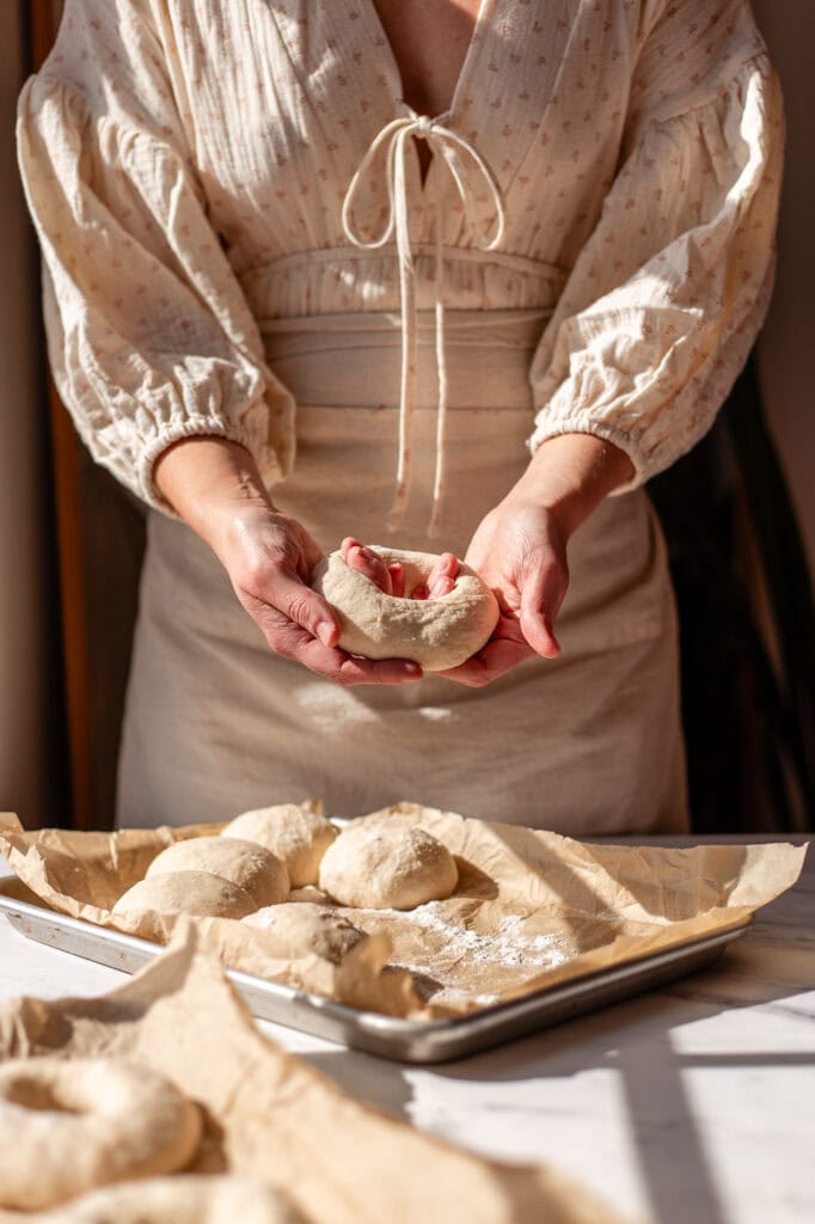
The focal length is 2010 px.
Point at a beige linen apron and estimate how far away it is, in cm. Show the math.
Pixel: (427, 726)
Edge pixels: (143, 609), (672, 632)
Apparent size = √((672 − 143)² + (632 − 609)²) = 529 px
Actual size ≈ 39.3 cm
Distance from the camera = focal length × actual size / apparent size = 2010 × 39.3 / 529 = 149.3 cm
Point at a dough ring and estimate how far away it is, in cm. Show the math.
Pixel: (406, 616)
Edge pixels: (311, 583), (490, 630)
Apparent size = √((490 − 311)² + (630 − 583)²) = 185 px
Actual size ≈ 11.5 cm
Distance from the camera = focal length × actual size / apparent size = 2010 × 11.5 / 185 = 124.9 cm
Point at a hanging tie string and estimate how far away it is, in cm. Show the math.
Pixel: (400, 224)
Edge pixels: (426, 117), (429, 532)
Apparent size = √((429 − 426)² + (532 − 117)²) = 415 px
Actual size ≈ 29.3 cm
Distance from the camera = focal length × actual size / apparent size = 2010 × 29.3 / 415 = 141.9 cm
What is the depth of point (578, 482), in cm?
135.1
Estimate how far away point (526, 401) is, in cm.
150.4
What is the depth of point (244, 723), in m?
1.498
